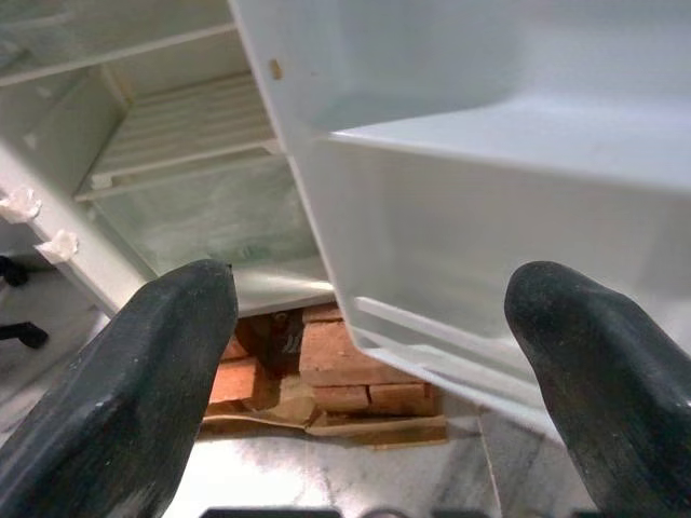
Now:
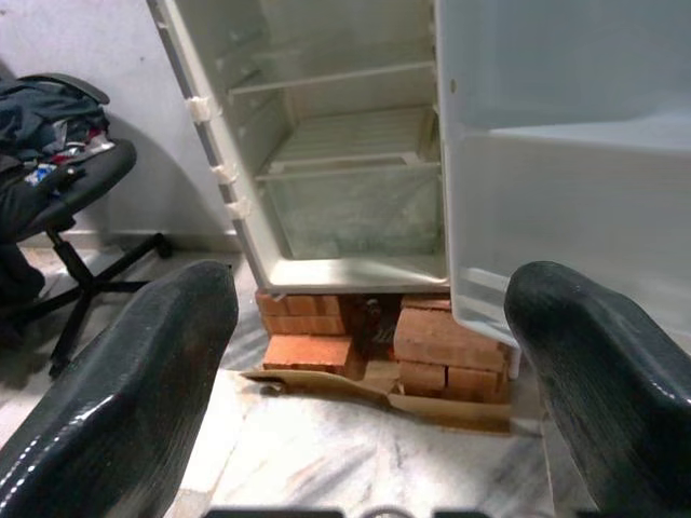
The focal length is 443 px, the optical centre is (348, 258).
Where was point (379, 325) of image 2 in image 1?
[288, 331]
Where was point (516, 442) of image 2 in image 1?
[455, 448]
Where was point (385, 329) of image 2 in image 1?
[296, 335]
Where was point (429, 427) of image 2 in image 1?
[359, 449]
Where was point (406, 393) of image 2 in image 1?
[328, 416]
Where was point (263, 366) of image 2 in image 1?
hidden
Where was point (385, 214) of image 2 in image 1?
[263, 215]
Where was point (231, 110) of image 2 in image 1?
[5, 112]
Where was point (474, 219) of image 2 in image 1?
[363, 242]
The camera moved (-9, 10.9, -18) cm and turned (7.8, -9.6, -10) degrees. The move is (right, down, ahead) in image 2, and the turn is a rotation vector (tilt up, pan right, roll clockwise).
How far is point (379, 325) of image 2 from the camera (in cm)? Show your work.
Same point in image 1: (288, 331)
Lens distortion: small
With the camera's turn undone = (288, 331) rotated by (-7.8, 9.6, 10) degrees = (344, 388)
Parallax in y = 388 - 325 = 63 px
Pixels from centre = 388 - 258 = 130 px
Depth = (focal length * move down - pixels from centre * move ahead) / parallax = (443 * 10.9 - 130 * (-18)) / 63 = (4828.7 - (-2340)) / 63 = 7168.7 / 63 = 113.8 cm
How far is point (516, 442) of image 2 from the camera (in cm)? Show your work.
Same point in image 1: (455, 448)
Lens distortion: small
With the camera's turn undone = (455, 448) rotated by (-7.8, 9.6, 10) degrees = (503, 562)
Parallax in y = 562 - 442 = 120 px
Pixels from centre = 562 - 258 = 304 px
Depth = (focal length * move down - pixels from centre * move ahead) / parallax = (443 * 10.9 - 304 * (-18)) / 120 = (4828.7 - (-5472)) / 120 = 10300.7 / 120 = 85.8 cm
